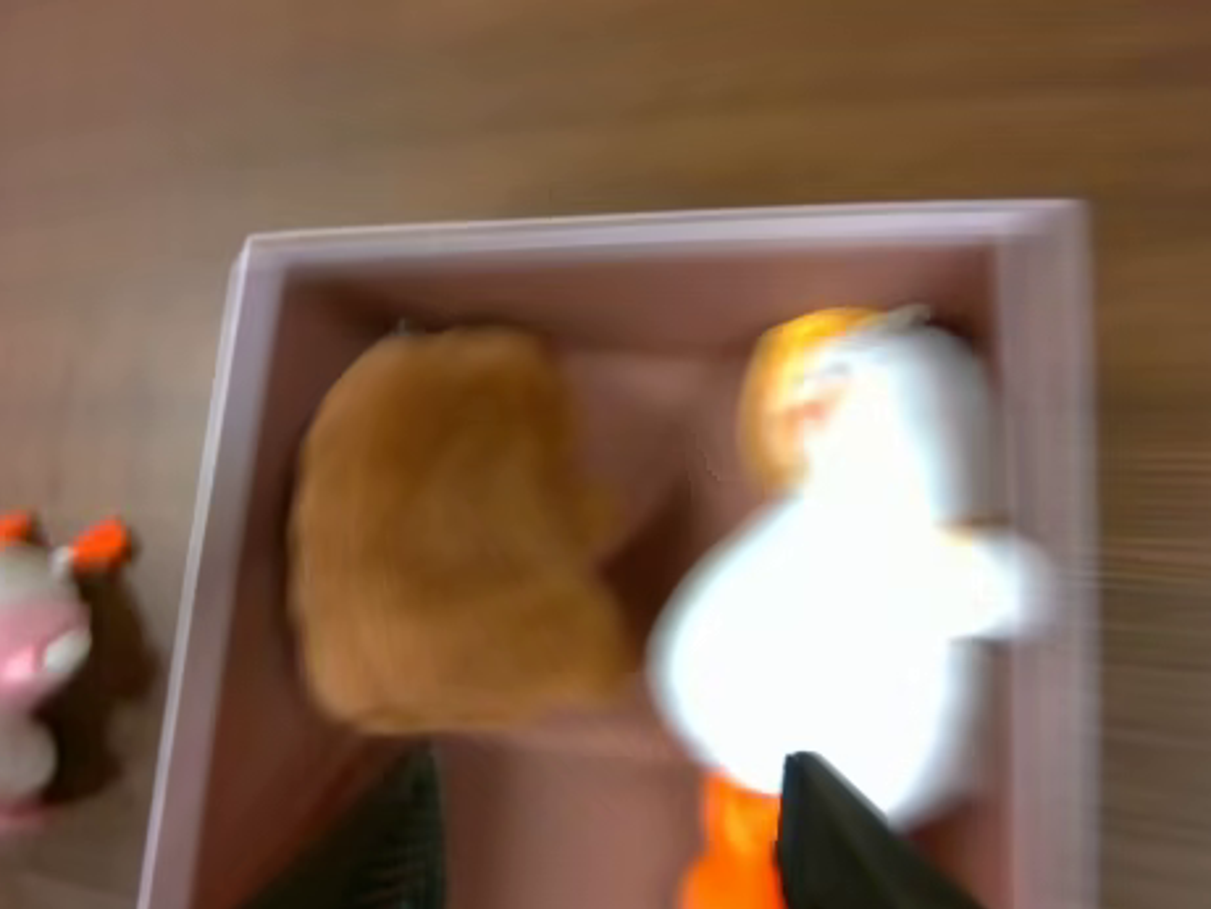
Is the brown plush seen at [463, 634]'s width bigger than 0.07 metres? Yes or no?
Yes.

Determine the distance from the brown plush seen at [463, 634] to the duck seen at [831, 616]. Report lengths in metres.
About 0.088 metres, straight-line.

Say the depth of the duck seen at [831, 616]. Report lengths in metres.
0.189 metres.

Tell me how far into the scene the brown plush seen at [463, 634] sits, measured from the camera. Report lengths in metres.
Approximately 0.210 metres.

